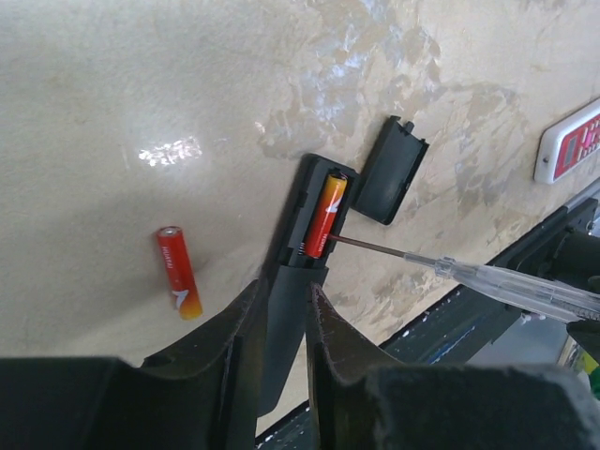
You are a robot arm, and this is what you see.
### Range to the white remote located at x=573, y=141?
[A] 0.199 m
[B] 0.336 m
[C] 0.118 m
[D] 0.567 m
B

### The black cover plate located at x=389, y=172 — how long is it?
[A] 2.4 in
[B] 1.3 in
A

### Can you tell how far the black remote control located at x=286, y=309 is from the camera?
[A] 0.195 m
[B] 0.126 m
A

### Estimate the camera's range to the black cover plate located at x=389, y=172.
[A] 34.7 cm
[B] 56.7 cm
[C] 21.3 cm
C

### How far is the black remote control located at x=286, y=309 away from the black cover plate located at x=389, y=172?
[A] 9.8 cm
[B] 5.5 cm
A

